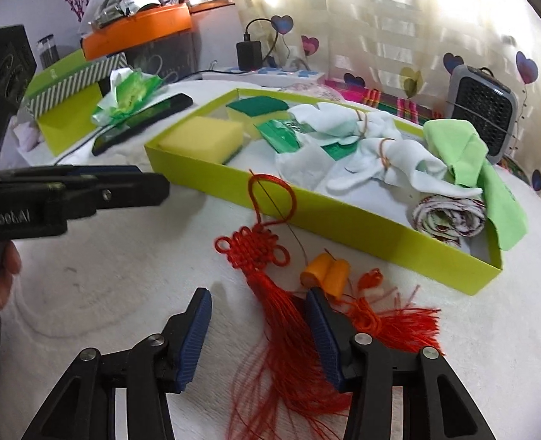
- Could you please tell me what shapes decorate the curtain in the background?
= The curtain is decorated with heart shapes.
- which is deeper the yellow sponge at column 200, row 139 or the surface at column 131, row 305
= yellow sponge at column 200, row 139
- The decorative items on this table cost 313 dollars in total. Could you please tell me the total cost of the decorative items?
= 313 dollars
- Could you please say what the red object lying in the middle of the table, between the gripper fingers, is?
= It is a red tassel with a decorative knot and a hanging loop.
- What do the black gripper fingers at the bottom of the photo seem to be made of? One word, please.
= Plastic
